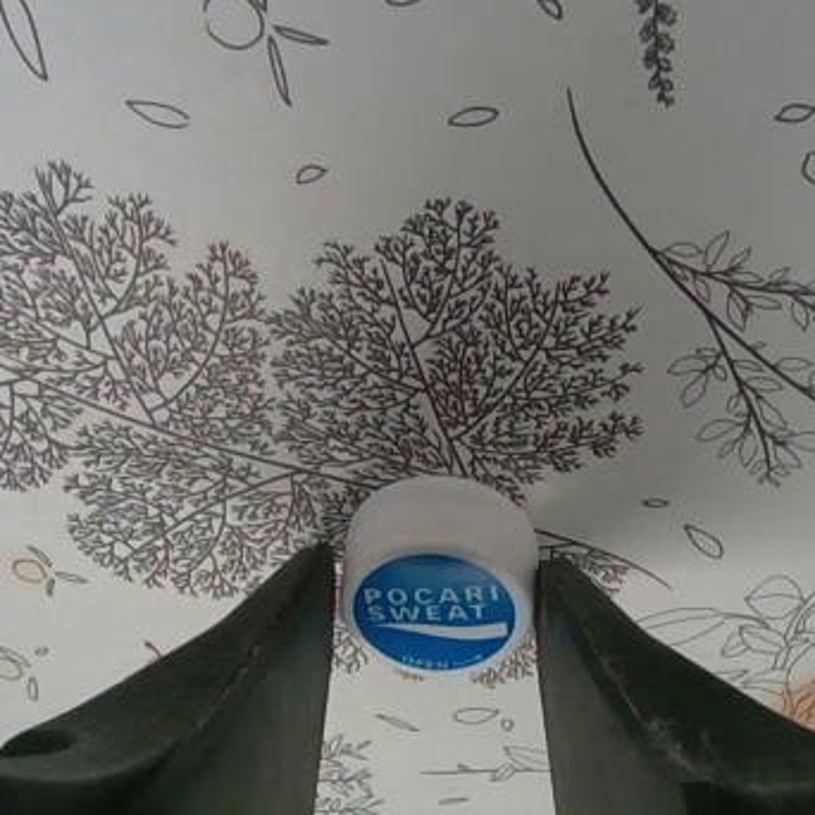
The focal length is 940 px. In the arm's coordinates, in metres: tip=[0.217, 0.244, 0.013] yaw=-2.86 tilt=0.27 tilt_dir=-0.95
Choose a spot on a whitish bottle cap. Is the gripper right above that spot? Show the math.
Whitish bottle cap: at (442, 561)
Going straight down, the gripper lands at: (432, 571)
Offset right in the image ≈ 0.002 m
Offset up in the image ≈ 0.012 m
Image right, in the arm's axes = (cos(yaw), sin(yaw)) = (cos(-2.86), sin(-2.86)) = (-0.961, -0.278)
Image up, in the arm's axes = (-sin(yaw), cos(yaw)) = (0.278, -0.961)
Move = offset right · image right + offset up · image up = 0.002 · (-0.961, -0.278) + 0.012 · (0.278, -0.961) = (0.001, -0.012) m
New position = tip + move = (0.217, 0.244) + (0.001, -0.012) = (0.218, 0.232) m
Distance to move = √(0.001² + (-0.012)²) = 0.012 m
Lined up (within 0.02 m)? 0.012 < 0.02, so yes
